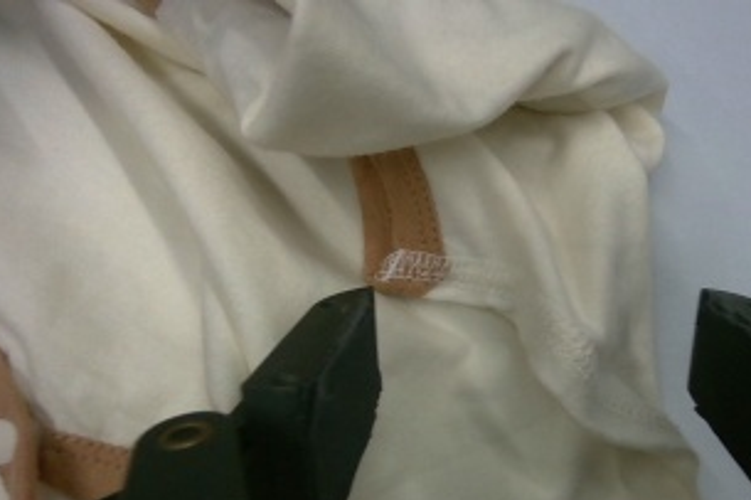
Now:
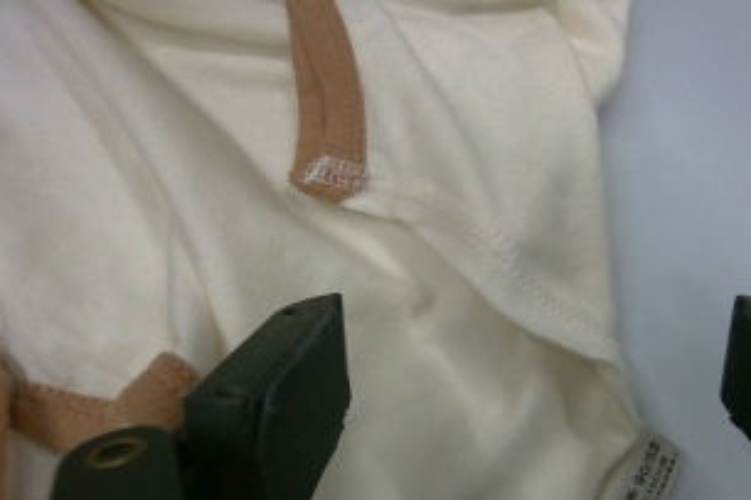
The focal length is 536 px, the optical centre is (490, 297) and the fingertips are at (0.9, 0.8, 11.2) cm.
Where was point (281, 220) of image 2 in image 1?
[318, 269]
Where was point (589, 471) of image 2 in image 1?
out of view
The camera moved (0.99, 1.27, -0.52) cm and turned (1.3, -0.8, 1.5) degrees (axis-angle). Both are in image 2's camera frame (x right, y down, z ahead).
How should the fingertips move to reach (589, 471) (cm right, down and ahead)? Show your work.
Match in image 1: out of view, so can't triangulate
Depth by eye ≈ 10.3 cm
Right of the camera = (x - centre x) × depth / focal length = (589 - 490) × 10.3 / 536 = 1.9 cm
Down from the camera = (y - centre y) × depth / focal length = (471 - 297) × 10.3 / 536 = 3.3 cm
Offset = (right, down, depth) - fingertips = (1.9, 3.3, 10.3) - (0.9, 0.8, 11.2) = (1.0, 2.5, -0.9) cm
Is that point where the fingertips would close? no
